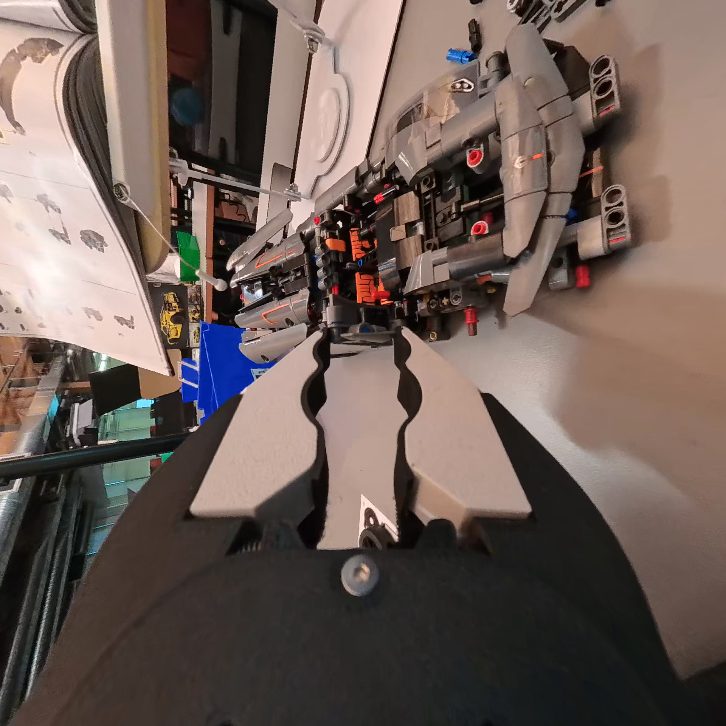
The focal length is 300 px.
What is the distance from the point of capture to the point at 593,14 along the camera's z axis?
128 mm

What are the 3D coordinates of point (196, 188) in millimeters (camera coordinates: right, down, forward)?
(-935, -975, 1706)

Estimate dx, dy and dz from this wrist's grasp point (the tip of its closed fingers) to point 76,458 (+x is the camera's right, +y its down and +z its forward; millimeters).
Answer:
(-736, 261, 631)

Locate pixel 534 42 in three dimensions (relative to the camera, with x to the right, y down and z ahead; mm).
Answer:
(65, -122, 116)

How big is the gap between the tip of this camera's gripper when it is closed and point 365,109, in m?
0.231

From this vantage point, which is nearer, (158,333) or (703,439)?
(703,439)

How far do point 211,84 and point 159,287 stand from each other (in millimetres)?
1089

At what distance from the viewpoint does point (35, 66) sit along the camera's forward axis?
18.8 centimetres

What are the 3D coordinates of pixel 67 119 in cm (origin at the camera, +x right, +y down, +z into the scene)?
(-18.6, -15.3, 19.1)

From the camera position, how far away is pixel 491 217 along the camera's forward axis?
0.143m

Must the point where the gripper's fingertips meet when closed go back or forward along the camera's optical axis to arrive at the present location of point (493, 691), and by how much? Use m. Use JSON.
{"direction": "back", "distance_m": 0.113}

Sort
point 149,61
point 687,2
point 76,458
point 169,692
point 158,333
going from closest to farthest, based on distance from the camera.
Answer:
point 169,692 < point 687,2 < point 149,61 < point 158,333 < point 76,458

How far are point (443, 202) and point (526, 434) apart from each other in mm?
124

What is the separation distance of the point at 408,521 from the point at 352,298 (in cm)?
17.5

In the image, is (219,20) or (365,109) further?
(219,20)

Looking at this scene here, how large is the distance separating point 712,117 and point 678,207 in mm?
27

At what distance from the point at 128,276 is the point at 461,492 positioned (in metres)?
0.316

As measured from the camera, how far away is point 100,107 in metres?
0.206

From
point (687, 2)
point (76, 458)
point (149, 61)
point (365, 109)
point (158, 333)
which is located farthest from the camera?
point (76, 458)

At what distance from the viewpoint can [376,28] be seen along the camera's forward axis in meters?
0.244

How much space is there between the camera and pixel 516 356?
16.3 centimetres

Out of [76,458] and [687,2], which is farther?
[76,458]

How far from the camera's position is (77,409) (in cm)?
185.0

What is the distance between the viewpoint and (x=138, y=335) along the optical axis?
302 mm

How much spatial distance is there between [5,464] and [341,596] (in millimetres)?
1093

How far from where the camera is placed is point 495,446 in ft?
0.249

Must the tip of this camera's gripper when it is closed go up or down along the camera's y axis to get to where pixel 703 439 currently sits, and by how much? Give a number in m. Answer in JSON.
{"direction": "down", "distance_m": 0.043}
